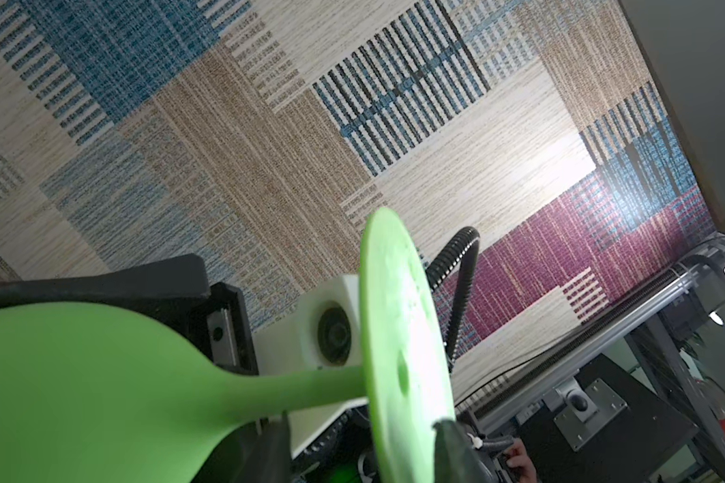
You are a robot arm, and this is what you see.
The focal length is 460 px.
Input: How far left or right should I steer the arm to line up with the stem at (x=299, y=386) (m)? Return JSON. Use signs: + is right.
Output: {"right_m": -0.014}
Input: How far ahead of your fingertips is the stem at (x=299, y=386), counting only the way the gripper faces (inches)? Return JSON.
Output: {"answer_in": 0.6}
